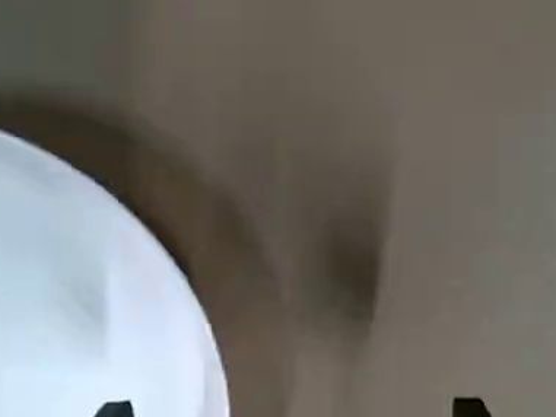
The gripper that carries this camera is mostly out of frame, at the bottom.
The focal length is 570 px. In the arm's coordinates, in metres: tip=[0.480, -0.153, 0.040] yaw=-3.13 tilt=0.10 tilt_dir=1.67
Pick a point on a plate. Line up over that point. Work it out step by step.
Plate: pixel (25, 305)
Going straight down, the gripper lands at: (304, 343)
Offset right in the picture ≈ -0.095 m
Offset up in the picture ≈ 0.015 m
Picture right, in the arm's axes = (cos(yaw), sin(yaw)) = (cos(-3.13), sin(-3.13)) = (-1.000, -0.012)
Picture up, in the arm's axes = (-sin(yaw), cos(yaw)) = (0.012, -1.000)
Move = offset right · picture right + offset up · picture up = -0.095 · (-1.000, -0.012) + 0.015 · (0.012, -1.000) = (0.095, -0.014) m
Target = tip + move = (0.480, -0.153) + (0.095, -0.014) = (0.575, -0.167) m
Distance to move = √(0.095² + (-0.014)²) = 0.096 m
Already lined up (within 0.02 m)? 0.096 ≥ 0.02, so no
